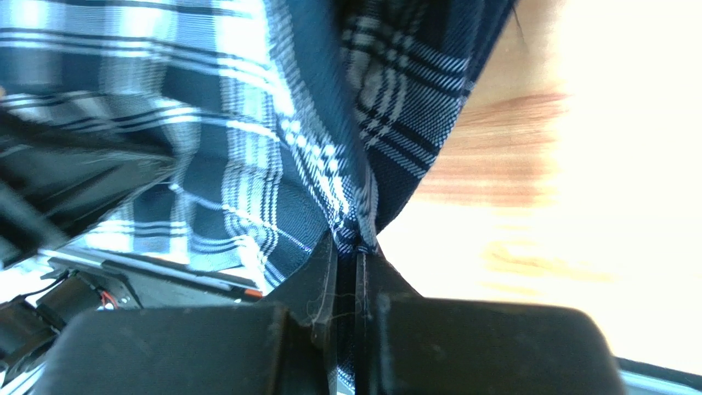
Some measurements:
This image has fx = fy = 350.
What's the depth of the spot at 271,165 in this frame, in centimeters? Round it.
Roughly 23 cm

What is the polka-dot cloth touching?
The cloth is plaid, not polka-dot; it's touching the gripper.

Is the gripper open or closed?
The gripper is closed on the fabric.

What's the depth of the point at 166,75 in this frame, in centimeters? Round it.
Roughly 22 cm

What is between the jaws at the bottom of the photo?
Part of the plaid cloth is between the gripper's jaws.

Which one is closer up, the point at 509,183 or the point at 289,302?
The point at 289,302

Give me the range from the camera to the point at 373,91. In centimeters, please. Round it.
Roughly 16 cm

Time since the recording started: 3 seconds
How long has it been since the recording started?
3 seconds

